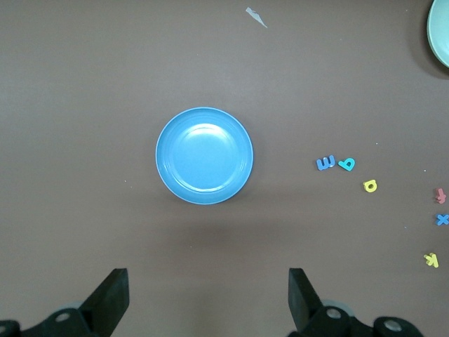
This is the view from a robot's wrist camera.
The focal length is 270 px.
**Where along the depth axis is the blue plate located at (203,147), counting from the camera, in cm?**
56.2 centimetres

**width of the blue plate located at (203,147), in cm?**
19.6 centimetres

